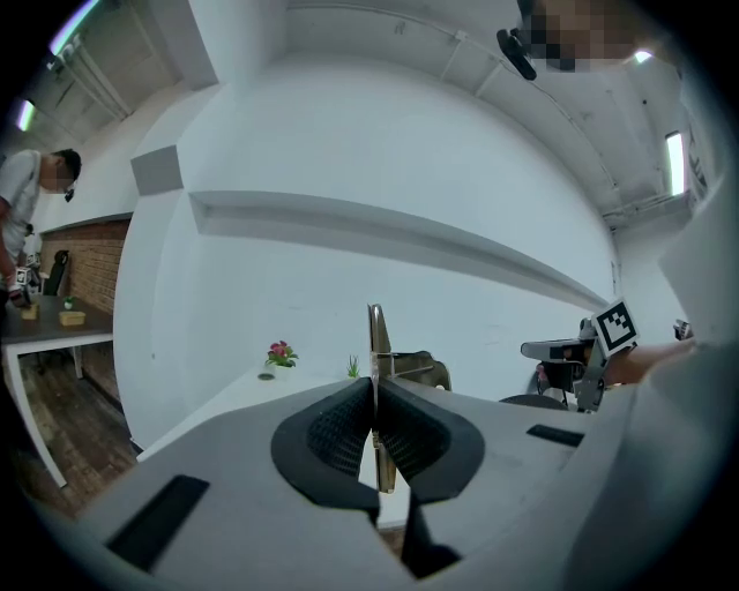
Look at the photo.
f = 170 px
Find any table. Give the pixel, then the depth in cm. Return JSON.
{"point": [237, 398], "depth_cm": 44.6}
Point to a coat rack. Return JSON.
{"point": null}
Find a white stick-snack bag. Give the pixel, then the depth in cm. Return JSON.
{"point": null, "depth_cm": null}
